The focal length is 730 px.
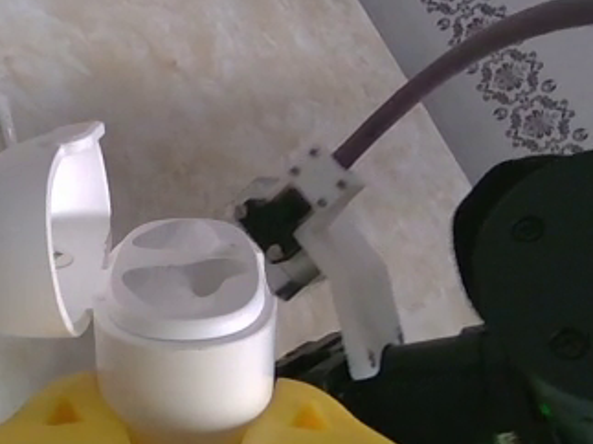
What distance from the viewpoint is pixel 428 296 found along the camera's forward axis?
592 millimetres

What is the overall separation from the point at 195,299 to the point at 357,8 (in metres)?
0.75

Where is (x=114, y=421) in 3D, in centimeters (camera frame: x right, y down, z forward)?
(-2.0, 2.2, 7.9)

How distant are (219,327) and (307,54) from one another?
580 millimetres

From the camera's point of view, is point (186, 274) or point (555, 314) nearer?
point (186, 274)

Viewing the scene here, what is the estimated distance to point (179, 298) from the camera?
0.08 metres

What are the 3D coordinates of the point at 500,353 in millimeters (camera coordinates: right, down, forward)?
(61, 40, 237)

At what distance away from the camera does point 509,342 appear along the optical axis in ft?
0.53

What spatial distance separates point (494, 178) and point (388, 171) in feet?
1.50

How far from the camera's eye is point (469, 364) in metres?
0.24

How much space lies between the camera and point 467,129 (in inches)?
33.47

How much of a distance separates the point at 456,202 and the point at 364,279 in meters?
0.49

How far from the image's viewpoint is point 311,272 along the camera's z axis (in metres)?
0.25

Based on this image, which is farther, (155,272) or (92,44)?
(92,44)

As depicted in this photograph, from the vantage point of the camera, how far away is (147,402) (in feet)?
0.26

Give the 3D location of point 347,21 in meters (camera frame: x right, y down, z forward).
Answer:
(0.052, -0.206, 0.746)

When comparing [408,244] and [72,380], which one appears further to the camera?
[408,244]

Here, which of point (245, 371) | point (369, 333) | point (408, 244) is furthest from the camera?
point (408, 244)

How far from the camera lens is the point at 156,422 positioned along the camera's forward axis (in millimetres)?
80

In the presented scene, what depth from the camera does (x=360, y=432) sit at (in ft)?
0.27

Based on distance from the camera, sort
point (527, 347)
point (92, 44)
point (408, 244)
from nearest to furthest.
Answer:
point (527, 347) < point (92, 44) < point (408, 244)
